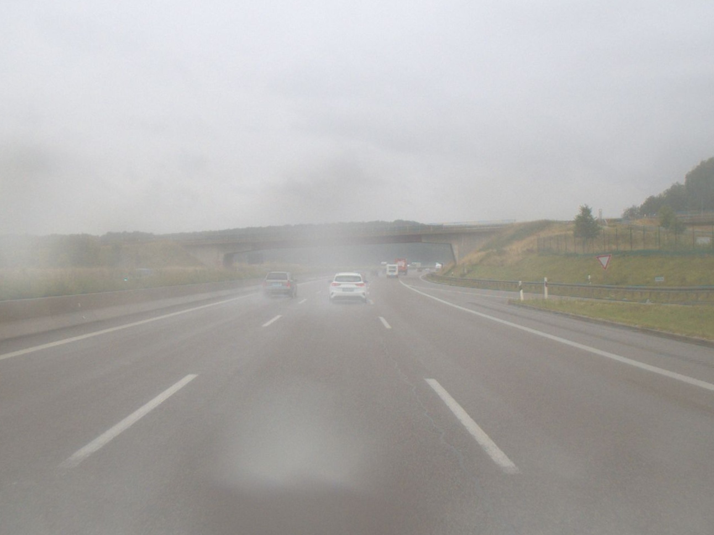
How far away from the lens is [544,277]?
4609cm

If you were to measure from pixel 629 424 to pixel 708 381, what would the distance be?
436cm

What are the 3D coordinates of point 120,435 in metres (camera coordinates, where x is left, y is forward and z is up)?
(2.21, 8.32, -1.49)

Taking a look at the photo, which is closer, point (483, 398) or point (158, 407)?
point (158, 407)

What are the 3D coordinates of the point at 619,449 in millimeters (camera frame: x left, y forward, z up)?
(-2316, 7880, -1530)

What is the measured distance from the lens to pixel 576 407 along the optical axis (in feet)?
34.3

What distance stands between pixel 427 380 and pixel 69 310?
43.9 feet

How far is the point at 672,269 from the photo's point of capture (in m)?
58.2

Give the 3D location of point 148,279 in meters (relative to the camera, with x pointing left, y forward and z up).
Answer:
(8.34, 35.83, -0.45)

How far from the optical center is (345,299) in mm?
40974

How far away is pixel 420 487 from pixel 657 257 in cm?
6036

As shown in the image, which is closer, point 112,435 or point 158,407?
point 112,435

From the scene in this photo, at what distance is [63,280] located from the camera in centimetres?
2481

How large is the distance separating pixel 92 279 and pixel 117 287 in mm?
2057

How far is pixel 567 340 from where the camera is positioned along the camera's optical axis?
807 inches

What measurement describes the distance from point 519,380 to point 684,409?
3171 millimetres

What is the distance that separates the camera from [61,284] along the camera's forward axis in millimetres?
24374

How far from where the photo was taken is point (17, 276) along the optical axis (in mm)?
21946

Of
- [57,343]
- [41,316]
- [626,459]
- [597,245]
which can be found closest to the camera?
[626,459]

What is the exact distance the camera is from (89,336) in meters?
20.6

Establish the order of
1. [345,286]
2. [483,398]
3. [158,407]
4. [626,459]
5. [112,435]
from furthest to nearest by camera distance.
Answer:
[345,286], [483,398], [158,407], [112,435], [626,459]

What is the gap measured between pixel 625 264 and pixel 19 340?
180 feet

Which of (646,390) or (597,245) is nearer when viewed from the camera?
(646,390)
